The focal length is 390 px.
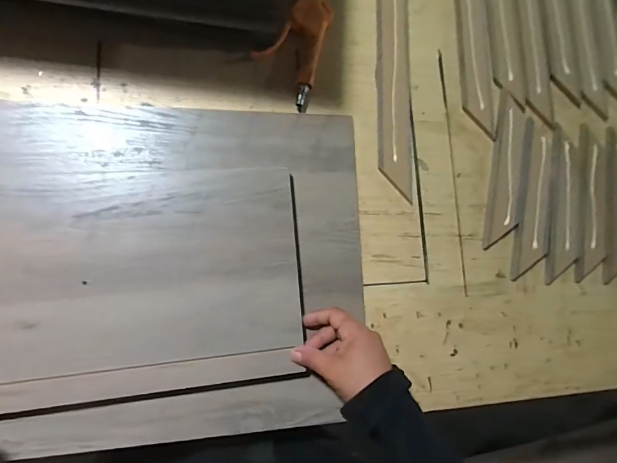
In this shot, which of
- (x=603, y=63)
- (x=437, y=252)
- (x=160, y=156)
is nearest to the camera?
(x=160, y=156)

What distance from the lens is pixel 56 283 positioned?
15.35 inches

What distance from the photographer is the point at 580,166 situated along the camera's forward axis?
52.9 cm

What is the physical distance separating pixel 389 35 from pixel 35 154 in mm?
449

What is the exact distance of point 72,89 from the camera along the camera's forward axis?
1.442ft

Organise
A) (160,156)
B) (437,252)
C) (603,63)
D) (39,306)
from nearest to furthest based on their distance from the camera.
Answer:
(39,306) < (160,156) < (437,252) < (603,63)

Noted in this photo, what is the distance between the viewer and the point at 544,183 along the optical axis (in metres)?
0.518

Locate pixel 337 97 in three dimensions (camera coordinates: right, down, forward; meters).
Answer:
(0.038, -0.175, 0.503)

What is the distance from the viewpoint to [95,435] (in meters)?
0.400

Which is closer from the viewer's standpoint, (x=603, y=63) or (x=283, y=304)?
(x=283, y=304)

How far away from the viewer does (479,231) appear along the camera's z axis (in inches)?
19.90

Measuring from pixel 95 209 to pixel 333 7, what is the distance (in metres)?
0.395

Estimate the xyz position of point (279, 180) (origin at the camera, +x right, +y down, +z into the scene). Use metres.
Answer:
(-0.034, -0.059, 0.449)

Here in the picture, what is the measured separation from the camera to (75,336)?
0.385 meters

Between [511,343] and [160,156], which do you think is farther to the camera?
[511,343]

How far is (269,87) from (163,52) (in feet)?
0.446

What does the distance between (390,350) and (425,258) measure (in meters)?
0.122

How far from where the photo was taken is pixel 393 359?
1.547 ft

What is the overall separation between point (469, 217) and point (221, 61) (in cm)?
37.8

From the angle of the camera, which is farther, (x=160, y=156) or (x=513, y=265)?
(x=513, y=265)

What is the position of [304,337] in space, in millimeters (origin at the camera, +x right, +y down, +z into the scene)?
(-4, 123, 445)

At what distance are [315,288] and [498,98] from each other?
0.361 metres

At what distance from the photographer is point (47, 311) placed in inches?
15.07
